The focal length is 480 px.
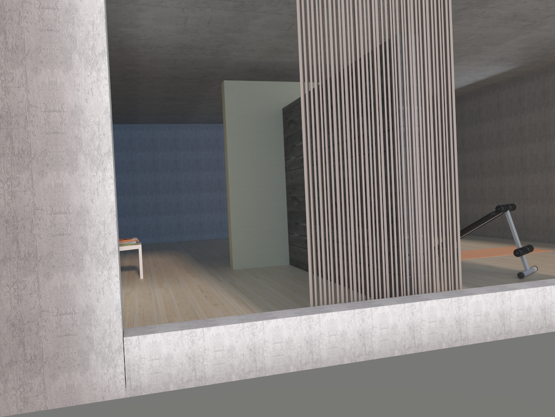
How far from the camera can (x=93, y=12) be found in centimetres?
240

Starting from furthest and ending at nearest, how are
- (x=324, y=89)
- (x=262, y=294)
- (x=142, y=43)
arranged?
(x=142, y=43) > (x=262, y=294) > (x=324, y=89)

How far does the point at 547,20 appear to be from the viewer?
538cm

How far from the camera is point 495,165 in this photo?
28.6 feet

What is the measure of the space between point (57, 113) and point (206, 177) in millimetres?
9224

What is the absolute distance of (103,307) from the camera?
2.43 m

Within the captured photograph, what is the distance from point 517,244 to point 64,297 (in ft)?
14.7

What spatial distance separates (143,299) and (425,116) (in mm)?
3138

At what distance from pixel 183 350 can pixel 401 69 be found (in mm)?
2602

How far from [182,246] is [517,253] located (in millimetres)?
6750

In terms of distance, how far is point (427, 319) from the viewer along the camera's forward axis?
2.97 meters

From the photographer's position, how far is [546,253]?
21.6ft

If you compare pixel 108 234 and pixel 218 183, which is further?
pixel 218 183

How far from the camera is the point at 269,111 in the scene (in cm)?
655

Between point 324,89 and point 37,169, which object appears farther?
point 324,89

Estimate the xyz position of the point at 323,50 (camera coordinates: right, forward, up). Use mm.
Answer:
(285, 2989, 979)

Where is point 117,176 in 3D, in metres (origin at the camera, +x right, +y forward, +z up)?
(-3.65, 11.00, 0.74)

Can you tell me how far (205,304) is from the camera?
4346mm

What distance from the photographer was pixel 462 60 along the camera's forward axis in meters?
6.89

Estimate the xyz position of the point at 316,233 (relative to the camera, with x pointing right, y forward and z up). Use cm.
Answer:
(45, 558, -29)

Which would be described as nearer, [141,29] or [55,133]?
[55,133]

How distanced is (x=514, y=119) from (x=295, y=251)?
186 inches

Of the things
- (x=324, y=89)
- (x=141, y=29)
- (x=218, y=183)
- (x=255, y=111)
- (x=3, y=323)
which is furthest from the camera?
(x=218, y=183)
